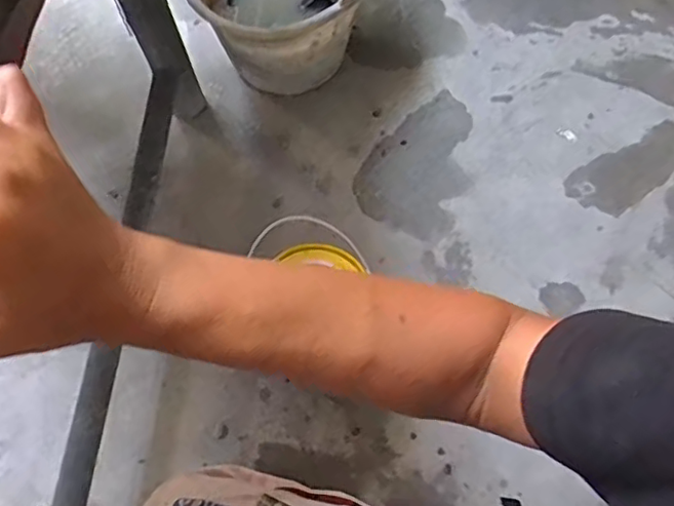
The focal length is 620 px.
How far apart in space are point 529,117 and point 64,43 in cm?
84.2

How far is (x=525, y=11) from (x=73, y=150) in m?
0.933

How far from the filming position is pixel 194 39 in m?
1.128

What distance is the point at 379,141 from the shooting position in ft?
3.515

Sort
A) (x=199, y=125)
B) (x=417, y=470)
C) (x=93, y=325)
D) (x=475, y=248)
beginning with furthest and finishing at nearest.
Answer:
(x=199, y=125) > (x=475, y=248) > (x=417, y=470) > (x=93, y=325)

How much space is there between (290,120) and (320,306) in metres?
0.803

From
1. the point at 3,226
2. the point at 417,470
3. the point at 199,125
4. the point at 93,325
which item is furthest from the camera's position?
the point at 199,125

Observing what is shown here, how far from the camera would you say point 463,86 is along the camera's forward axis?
3.617ft

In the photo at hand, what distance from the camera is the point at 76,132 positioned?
109.5 centimetres

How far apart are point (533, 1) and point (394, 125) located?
0.455 metres

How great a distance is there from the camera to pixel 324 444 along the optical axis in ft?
2.878

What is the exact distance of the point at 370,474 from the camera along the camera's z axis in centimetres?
86.8

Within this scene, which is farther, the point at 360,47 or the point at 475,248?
the point at 360,47

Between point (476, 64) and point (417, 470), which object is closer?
point (417, 470)

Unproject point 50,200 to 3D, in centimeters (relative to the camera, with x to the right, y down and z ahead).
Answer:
(-12.4, -2.3, 27.0)

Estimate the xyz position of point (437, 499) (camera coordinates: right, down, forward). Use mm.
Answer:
(139, 340, 856)

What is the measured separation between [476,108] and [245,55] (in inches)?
16.01

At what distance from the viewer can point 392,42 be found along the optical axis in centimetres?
111.0

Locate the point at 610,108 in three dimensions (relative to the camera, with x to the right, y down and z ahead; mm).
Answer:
(469, -248, 1070)

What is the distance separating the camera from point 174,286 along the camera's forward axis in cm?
31.7

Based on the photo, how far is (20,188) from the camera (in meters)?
0.253

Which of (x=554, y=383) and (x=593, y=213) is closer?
(x=554, y=383)

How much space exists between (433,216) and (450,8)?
43.2 cm
